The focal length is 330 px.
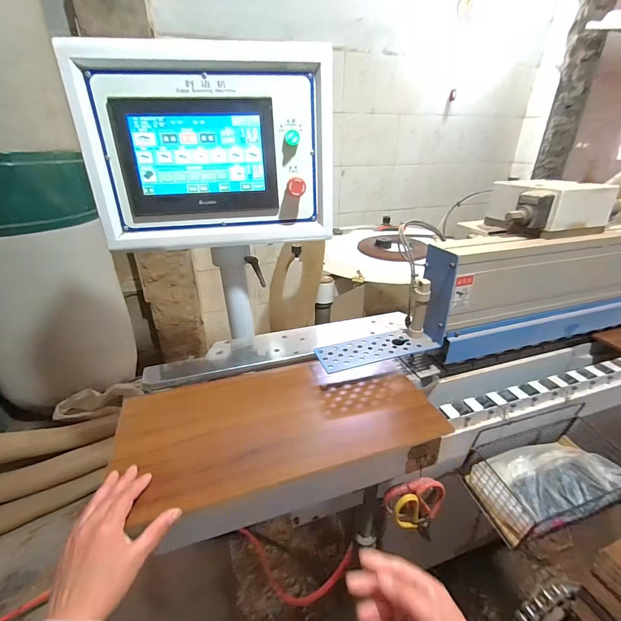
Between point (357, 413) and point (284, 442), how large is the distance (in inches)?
5.39

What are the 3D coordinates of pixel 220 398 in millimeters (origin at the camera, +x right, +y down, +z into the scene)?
(-159, 155, 575)

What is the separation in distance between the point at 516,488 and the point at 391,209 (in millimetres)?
2243

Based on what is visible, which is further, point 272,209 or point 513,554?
point 513,554

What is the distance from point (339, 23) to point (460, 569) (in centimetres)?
266.4

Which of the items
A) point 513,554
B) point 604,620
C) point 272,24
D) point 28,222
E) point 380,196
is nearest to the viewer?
point 604,620

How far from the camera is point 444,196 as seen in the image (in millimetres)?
2586

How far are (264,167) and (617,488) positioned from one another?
2.803ft

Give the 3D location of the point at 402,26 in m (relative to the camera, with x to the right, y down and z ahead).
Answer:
(0.557, -1.722, 1.974)

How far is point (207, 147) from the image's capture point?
0.595 m

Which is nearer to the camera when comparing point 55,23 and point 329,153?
point 329,153

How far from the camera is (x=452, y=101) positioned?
232.5cm

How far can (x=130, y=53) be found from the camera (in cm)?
53.9

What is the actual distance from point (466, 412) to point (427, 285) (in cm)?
22.8

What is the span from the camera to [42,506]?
144.5cm

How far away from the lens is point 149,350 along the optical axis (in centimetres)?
227.3

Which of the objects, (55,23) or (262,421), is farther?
(55,23)

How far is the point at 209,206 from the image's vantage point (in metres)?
0.629

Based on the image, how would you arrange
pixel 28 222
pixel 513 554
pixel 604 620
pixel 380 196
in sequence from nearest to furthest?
1. pixel 604 620
2. pixel 513 554
3. pixel 28 222
4. pixel 380 196

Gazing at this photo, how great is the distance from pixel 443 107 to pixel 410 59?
414 mm

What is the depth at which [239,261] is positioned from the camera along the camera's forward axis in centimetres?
73.7

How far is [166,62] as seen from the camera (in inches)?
21.44

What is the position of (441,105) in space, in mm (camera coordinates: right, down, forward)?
(934, -1456, 2320)
